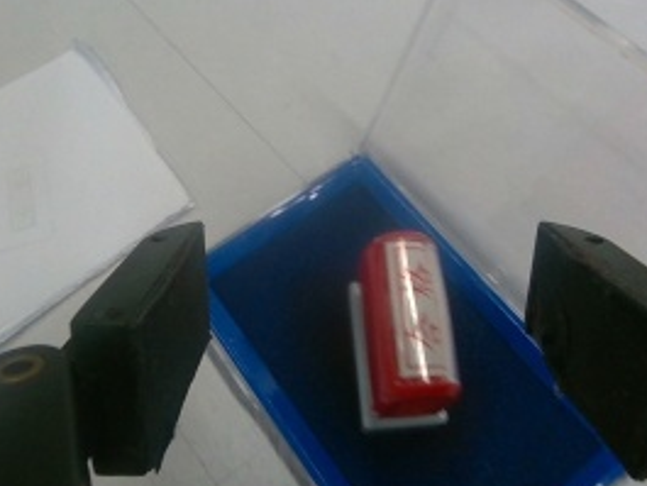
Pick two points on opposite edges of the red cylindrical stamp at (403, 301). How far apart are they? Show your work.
Physical size ≈ 4.9 cm
Edges: (393, 232), (419, 413)
Size in pixels = √((419 − 393)² + (413 − 232)²) = 183 px
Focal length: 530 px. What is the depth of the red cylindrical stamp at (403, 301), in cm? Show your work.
Depth = focal length × physical size / size in pixels = 530 × 4.9 / 183 = 14.2 cm
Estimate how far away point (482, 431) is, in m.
0.16
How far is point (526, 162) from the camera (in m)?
0.21
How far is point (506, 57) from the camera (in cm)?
24.0
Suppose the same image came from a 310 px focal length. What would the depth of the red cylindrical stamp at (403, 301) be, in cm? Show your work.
Depth = focal length × physical size / size in pixels = 310 × 4.9 / 183 = 8.3 cm
